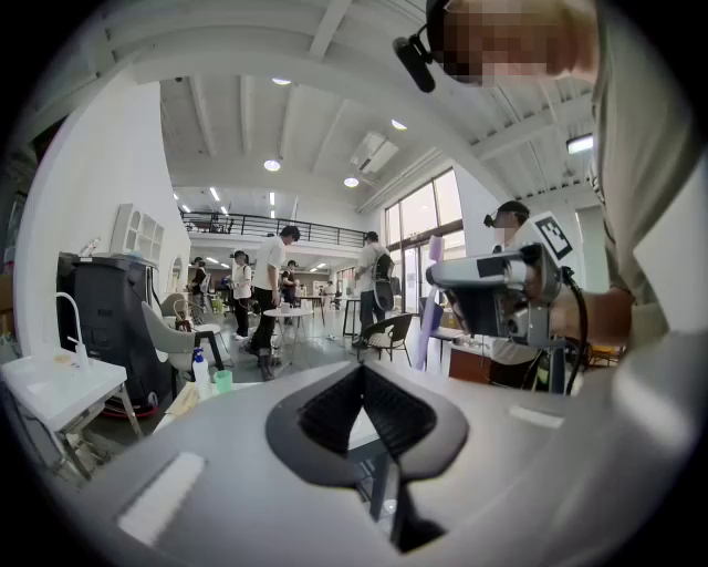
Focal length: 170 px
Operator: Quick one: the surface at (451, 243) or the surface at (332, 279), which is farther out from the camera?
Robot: The surface at (332, 279).
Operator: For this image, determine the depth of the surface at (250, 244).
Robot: 4.85m.
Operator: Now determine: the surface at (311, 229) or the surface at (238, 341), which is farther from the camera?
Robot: The surface at (311, 229).
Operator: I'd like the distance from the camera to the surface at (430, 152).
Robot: 3.51m.
